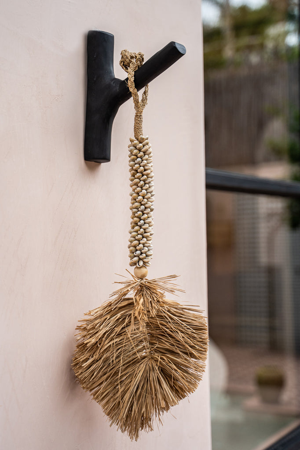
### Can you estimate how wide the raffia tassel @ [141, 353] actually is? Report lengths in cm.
I'd estimate 16.1 centimetres.

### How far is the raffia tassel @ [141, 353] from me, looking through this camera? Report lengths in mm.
Somewhere near 801 millimetres.

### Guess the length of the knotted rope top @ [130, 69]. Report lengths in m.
My estimate is 0.112 metres.

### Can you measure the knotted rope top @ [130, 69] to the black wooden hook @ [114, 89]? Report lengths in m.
Close to 0.038 metres.

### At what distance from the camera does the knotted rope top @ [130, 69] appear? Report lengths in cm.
83.7 centimetres from the camera.

